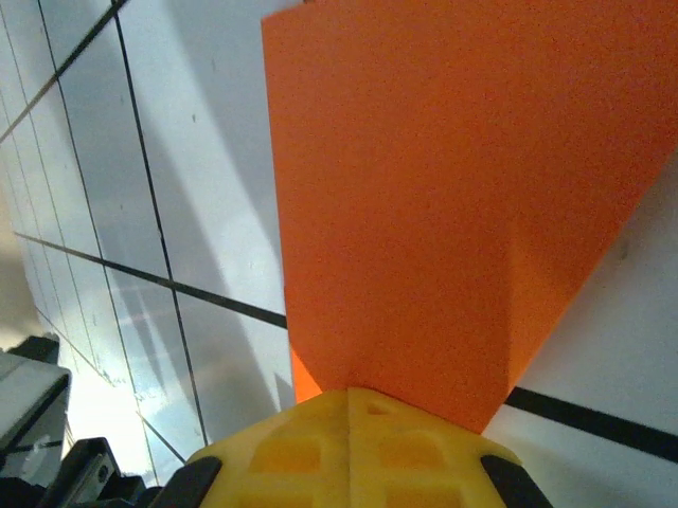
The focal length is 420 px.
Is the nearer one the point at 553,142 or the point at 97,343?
the point at 553,142

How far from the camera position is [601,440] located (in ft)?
0.192

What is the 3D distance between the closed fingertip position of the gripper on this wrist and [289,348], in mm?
22

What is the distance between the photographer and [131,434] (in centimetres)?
29.3

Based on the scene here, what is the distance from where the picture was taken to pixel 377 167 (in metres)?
0.072

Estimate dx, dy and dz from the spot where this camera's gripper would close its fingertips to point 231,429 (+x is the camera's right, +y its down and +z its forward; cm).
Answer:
(-4.2, 3.0, 6.4)

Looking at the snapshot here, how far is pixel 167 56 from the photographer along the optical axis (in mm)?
123

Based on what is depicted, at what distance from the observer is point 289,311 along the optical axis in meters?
0.101

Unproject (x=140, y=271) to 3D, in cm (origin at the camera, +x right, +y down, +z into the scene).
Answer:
(-9.1, 0.6, 19.0)

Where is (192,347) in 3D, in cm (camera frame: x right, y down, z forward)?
(-5.8, 3.6, 16.6)

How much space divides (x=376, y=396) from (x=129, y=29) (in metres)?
0.141

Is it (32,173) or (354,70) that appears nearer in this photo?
(354,70)

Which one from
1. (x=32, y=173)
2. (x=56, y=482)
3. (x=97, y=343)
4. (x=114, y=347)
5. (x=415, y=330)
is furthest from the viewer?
(x=32, y=173)

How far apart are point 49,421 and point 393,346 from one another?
9.1cm

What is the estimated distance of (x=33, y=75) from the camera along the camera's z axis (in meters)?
0.253

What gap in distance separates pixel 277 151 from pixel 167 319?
0.118 m

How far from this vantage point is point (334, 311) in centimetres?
8.9

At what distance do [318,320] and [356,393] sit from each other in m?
0.018

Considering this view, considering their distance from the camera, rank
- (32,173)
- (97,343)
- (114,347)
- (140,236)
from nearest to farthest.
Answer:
(140,236) → (114,347) → (97,343) → (32,173)

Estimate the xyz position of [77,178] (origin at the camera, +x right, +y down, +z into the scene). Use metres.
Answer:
(-0.147, -0.045, 0.234)

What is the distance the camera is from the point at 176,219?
147mm

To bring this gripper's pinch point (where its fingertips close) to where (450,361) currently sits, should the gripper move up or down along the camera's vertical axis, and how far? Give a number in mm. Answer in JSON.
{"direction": "up", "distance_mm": 17}

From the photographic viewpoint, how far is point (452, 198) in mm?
63

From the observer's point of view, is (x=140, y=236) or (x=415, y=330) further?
(x=140, y=236)

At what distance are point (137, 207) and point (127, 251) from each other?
34mm

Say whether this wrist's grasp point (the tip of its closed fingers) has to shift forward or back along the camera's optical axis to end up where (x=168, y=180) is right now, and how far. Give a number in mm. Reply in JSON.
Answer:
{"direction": "forward", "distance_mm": 51}

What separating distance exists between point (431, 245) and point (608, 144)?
28 millimetres
